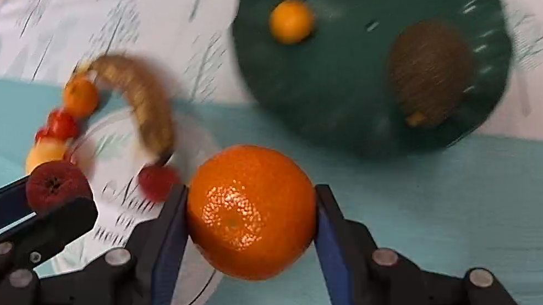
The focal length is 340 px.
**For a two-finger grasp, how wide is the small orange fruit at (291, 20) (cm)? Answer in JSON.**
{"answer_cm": 3.9}

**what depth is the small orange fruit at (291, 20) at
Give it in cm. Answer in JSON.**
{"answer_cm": 26.7}

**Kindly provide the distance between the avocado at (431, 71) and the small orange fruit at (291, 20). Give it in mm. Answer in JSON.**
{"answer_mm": 120}

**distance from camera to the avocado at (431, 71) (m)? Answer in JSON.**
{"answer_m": 0.192}

